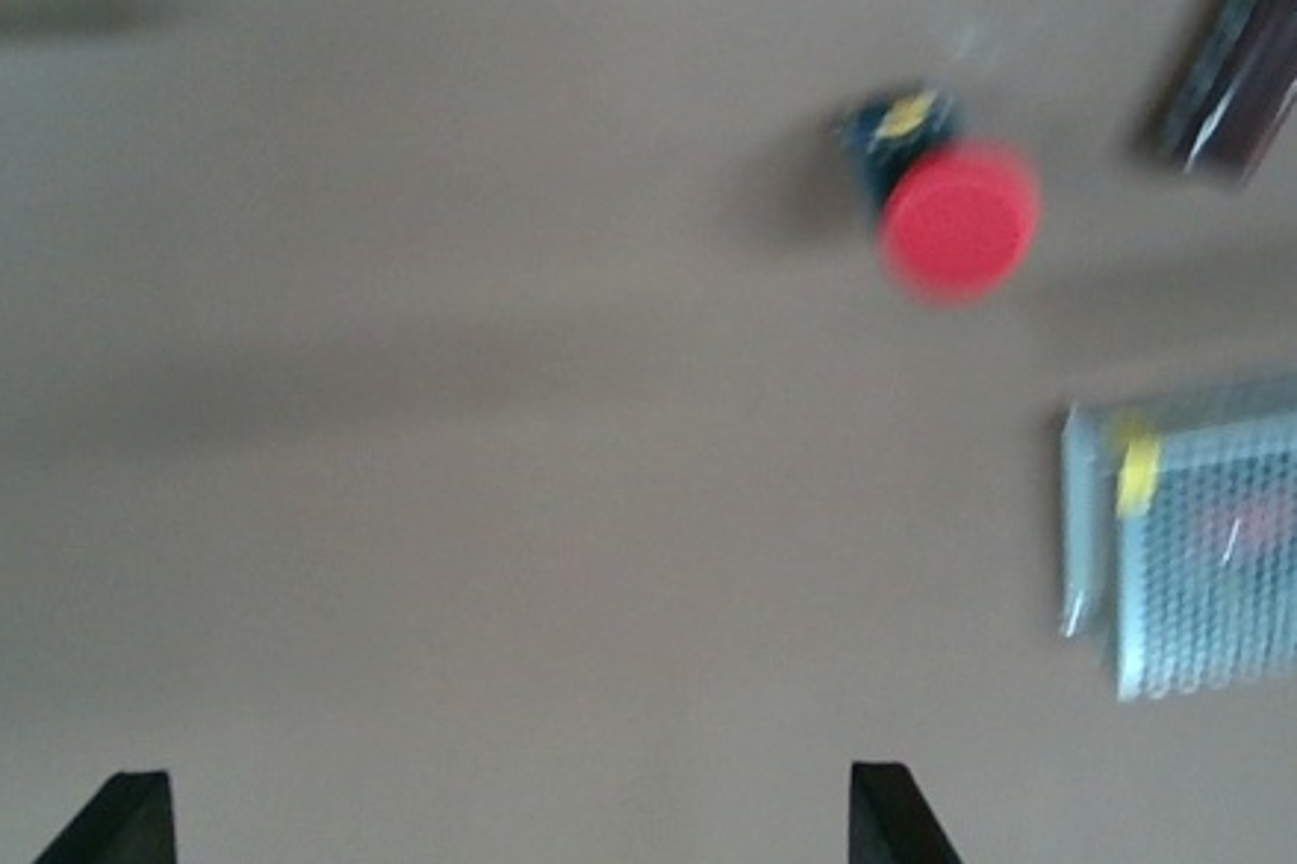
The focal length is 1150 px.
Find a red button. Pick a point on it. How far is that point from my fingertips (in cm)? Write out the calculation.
Where the fingertips would meet: at (518, 792), depth: about 16.4 cm
Red button: at (965, 207), depth: about 29.0 cm
Ahead = object depth - fingertip depth = 29.0 - 16.4 = 12.6 cm
Right of the fingertips: about 10.6 cm
Down from the fingertips: about -10.1 cm
Distance = sqrt(ahead^2 + right^2 + down^2) = sqrt(12.6^2 + 10.6^2 + (-10.1)^2) = 19.3 cm
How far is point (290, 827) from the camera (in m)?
0.48
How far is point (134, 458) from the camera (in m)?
0.40
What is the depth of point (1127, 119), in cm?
35.6
